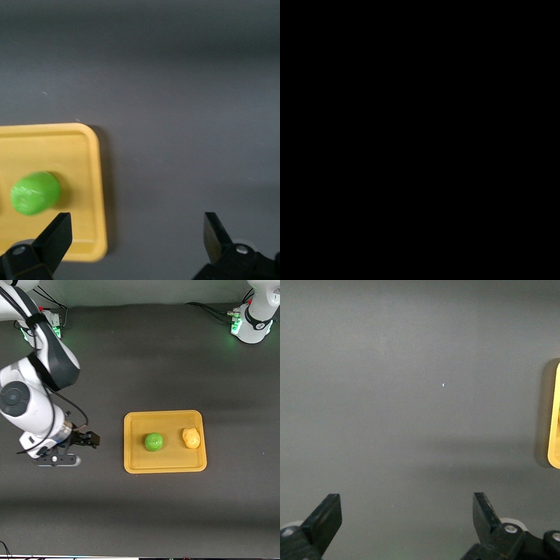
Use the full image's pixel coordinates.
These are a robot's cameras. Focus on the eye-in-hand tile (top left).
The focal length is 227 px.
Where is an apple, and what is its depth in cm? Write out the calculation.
Position in the image: (34, 192)
Edges: (27, 175), (43, 210)
Apparent size = √((43 − 27)² + (210 − 175)²) = 38 px
Physical size ≈ 6.9 cm
Depth = focal length × physical size ÷ apparent size = 227 × 6.9 ÷ 38 = 41.2 cm
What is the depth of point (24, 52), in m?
0.419
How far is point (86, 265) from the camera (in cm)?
46.2
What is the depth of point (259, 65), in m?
0.377
